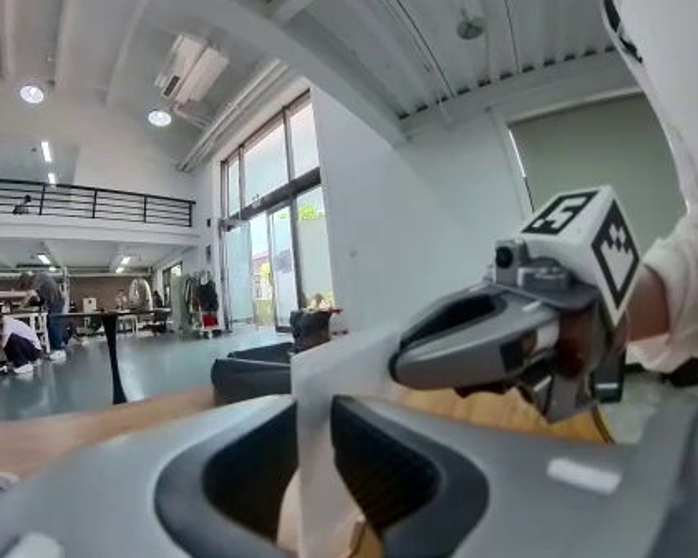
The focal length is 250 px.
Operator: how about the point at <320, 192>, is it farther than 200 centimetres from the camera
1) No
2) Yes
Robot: 2) Yes
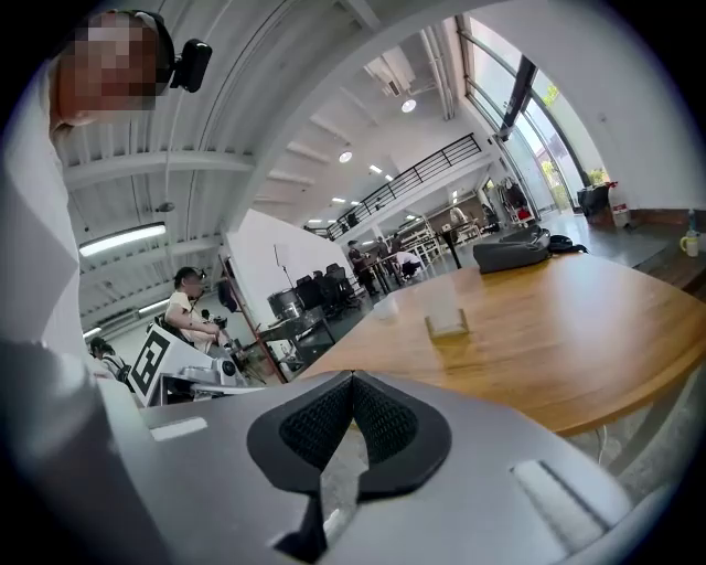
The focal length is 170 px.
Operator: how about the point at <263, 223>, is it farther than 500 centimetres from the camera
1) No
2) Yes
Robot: 1) No
